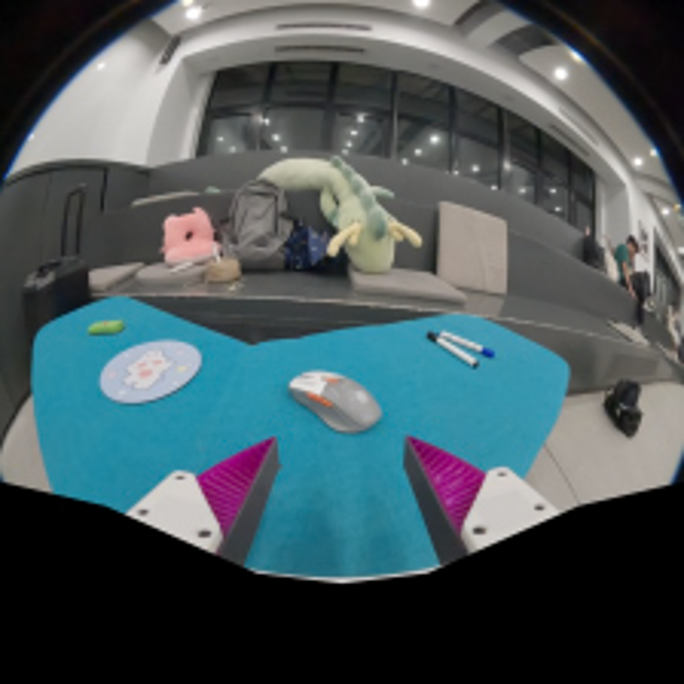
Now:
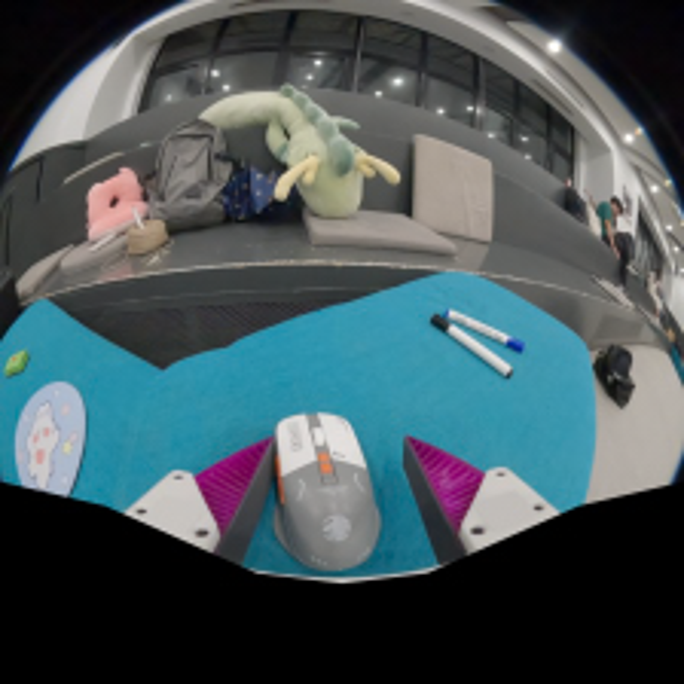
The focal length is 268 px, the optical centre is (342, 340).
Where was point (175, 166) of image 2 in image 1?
[247, 217]
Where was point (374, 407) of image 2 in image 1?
[380, 367]
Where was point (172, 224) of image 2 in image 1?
[244, 264]
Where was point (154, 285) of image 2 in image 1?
[234, 305]
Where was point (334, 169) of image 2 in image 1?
[372, 234]
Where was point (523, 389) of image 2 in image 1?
[486, 375]
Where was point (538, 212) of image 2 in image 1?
[553, 264]
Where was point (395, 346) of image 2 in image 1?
[399, 347]
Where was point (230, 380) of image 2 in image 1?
[300, 350]
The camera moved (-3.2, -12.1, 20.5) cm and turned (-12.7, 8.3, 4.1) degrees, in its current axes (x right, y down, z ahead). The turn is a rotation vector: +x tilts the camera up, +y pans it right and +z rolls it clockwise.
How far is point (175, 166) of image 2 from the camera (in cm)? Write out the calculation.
Same point in image 1: (247, 217)
Lens distortion: too large to triangulate
Depth ~ 63.1 cm
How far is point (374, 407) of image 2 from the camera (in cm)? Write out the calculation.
Same point in image 1: (380, 367)
Lens distortion: small
With the camera's turn undone = (380, 367) rotated by (12.7, -8.3, -4.1) degrees = (341, 306)
Shift in y = 306 - 407 = -101 px
Pixels from centre = 306 - 340 = -34 px
Depth = (focal length * move down - pixels from centre * move ahead) / shift = (268 * (-12.1) - (-34) * 20.5) / (-101) = (-3242.8 - (-697)) / (-101) = -2545.8 / (-101) = 25.2 cm
